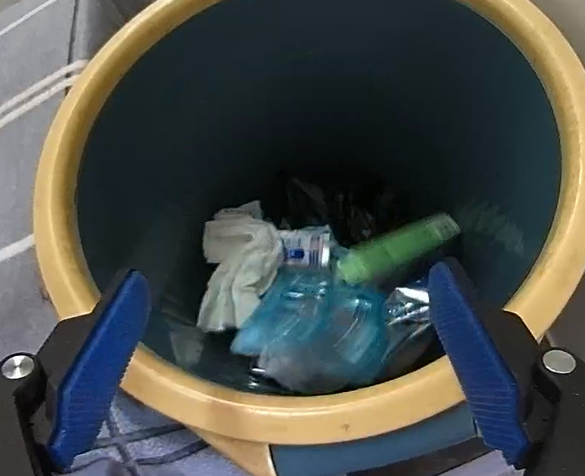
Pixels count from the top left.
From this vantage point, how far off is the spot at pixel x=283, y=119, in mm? Approx. 329 millimeters
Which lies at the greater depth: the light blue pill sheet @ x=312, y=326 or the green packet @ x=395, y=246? The green packet
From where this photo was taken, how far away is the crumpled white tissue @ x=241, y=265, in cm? Approx. 31.3 centimeters
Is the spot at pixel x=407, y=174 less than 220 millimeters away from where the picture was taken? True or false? False
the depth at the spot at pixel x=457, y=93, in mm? Approx. 255 millimeters
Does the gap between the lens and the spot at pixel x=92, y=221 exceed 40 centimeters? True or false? False
